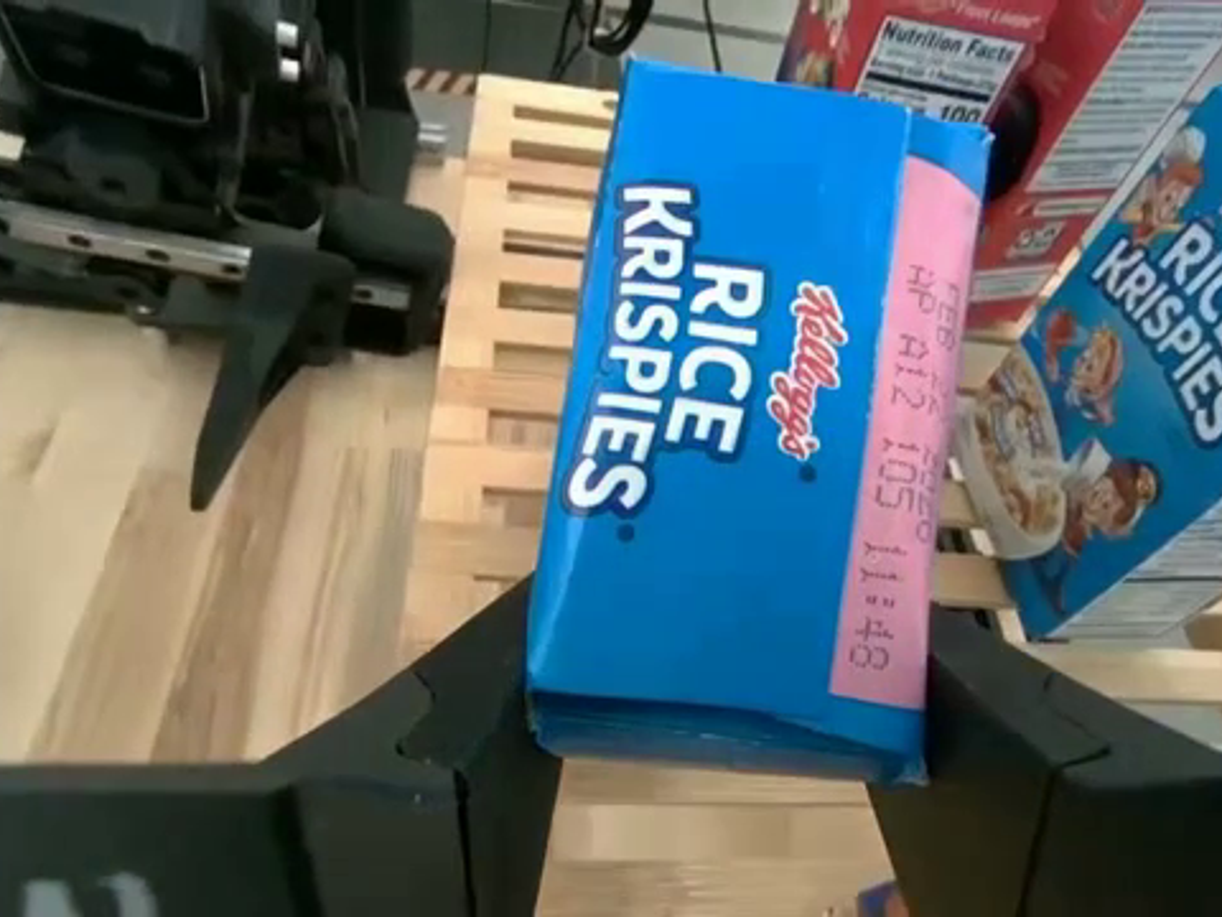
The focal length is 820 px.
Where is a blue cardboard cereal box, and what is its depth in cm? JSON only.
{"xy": [729, 599], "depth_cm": 7.5}
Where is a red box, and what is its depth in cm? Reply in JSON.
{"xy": [927, 54], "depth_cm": 20.0}
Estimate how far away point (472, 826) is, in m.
0.065
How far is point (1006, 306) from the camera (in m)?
0.291
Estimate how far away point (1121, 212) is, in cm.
19.5
